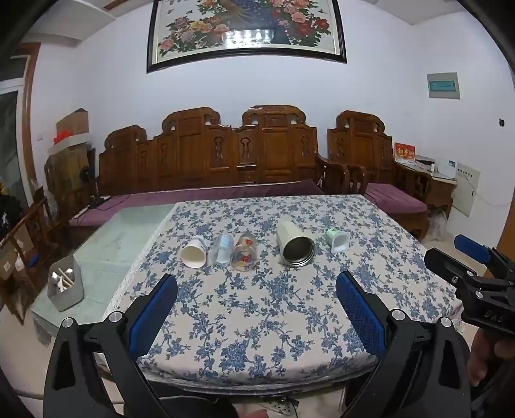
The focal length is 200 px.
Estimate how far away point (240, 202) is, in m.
0.931
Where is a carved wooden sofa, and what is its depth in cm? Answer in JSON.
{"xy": [209, 154], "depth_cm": 153.5}
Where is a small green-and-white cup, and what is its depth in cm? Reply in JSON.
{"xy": [336, 240], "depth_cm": 54.1}
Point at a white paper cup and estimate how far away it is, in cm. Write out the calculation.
Pixel: (193, 253)
Edges: (193, 268), (194, 236)
Size in pixels = sqrt((194 - 193)^2 + (268 - 236)^2) = 32 px
Real size ≈ 8.8 cm
Distance from the camera = focal length * real size / size in pixels = 200 * 8.8 / 32 = 55.0 cm
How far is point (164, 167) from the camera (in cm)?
154.5
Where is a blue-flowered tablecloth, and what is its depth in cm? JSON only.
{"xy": [257, 314], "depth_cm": 37.7}
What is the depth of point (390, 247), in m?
0.547
